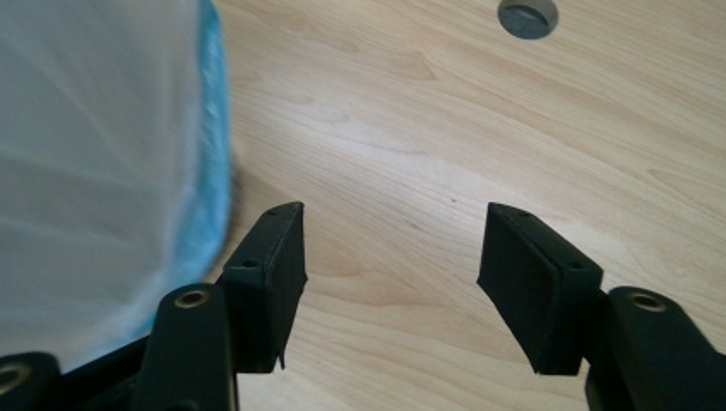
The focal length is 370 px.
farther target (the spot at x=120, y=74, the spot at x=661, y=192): the spot at x=661, y=192
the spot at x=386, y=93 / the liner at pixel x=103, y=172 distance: 21.8 cm
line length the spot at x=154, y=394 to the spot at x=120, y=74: 10.6 cm
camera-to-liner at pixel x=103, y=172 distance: 11.8 cm
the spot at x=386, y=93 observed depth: 29.5 cm
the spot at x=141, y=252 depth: 14.7 cm
